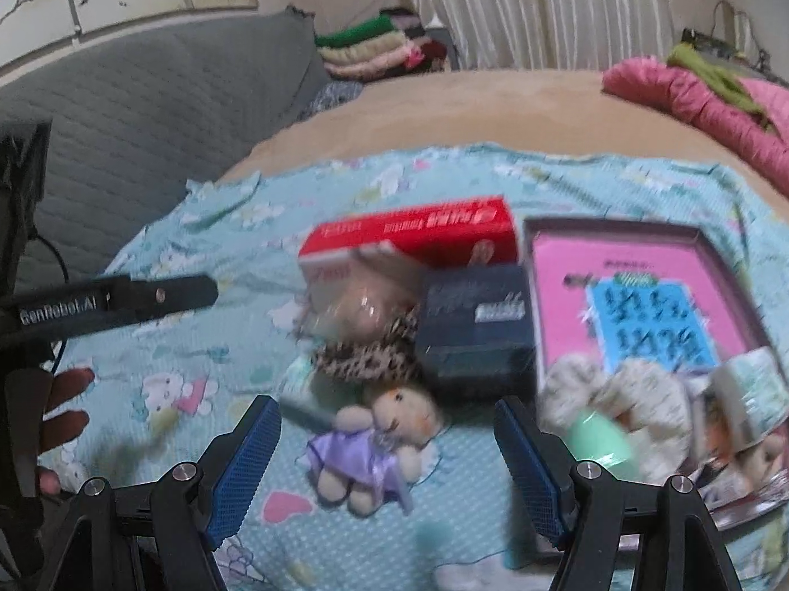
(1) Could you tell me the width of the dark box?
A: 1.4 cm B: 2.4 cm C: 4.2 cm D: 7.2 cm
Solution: D: 7.2 cm
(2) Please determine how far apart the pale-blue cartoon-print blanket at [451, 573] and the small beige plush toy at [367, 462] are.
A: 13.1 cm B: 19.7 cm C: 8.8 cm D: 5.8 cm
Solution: C: 8.8 cm
